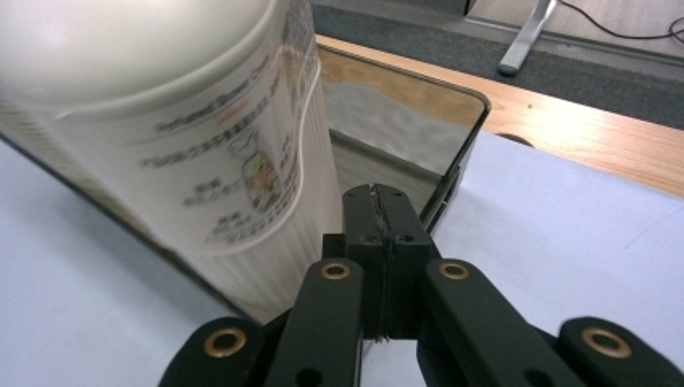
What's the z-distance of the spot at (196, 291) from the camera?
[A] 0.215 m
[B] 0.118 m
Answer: [A] 0.215 m
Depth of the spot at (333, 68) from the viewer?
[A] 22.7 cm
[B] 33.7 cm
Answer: [A] 22.7 cm
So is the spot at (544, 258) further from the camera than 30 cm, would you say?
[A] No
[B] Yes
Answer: [A] No
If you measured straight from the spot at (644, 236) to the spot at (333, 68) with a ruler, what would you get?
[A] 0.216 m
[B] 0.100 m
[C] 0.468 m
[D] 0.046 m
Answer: [A] 0.216 m
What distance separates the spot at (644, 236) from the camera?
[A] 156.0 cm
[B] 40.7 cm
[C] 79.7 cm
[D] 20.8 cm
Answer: [D] 20.8 cm
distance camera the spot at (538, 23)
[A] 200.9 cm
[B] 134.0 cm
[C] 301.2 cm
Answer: [B] 134.0 cm
